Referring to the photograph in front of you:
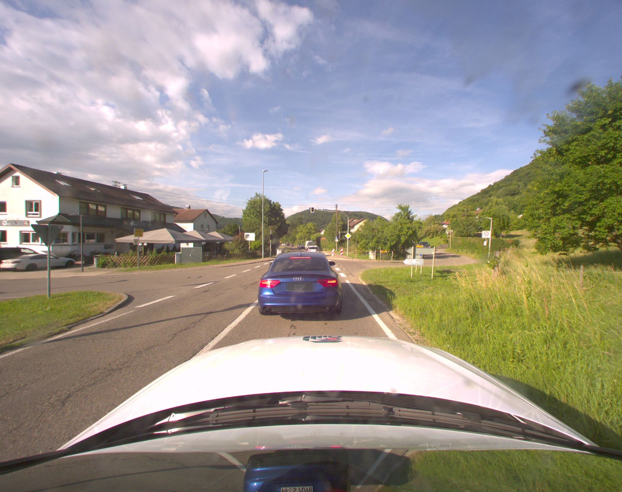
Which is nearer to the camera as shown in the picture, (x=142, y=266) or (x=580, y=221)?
(x=580, y=221)

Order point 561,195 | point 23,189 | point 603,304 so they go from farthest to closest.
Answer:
point 23,189 → point 561,195 → point 603,304

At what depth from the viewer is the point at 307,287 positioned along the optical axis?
4743 millimetres

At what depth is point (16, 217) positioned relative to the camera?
86.0 ft

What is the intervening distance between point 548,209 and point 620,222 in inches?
77.9

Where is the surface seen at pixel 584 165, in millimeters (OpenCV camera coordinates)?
(11676, -3390, 9783)

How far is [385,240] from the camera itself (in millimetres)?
27199

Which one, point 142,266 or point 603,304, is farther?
point 142,266

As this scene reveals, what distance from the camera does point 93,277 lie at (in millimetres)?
16288

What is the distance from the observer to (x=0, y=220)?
2647 cm

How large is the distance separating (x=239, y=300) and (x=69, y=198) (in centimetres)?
3075

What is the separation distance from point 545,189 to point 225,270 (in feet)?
58.9

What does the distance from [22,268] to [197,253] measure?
1313 centimetres

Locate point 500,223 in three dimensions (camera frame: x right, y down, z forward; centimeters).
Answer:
(3155, -360, 3870)

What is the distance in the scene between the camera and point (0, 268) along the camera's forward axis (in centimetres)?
2131

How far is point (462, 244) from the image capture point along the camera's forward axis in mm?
38875

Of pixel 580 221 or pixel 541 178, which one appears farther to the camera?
pixel 541 178

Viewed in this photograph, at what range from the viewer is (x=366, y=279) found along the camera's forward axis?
9.63m

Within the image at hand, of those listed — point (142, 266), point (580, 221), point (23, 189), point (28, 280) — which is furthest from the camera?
point (23, 189)

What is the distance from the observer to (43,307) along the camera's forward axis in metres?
7.31

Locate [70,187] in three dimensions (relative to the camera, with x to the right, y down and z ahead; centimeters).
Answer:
(-2725, -659, 2832)

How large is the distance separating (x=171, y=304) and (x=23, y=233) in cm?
3272

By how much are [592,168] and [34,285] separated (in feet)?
86.5
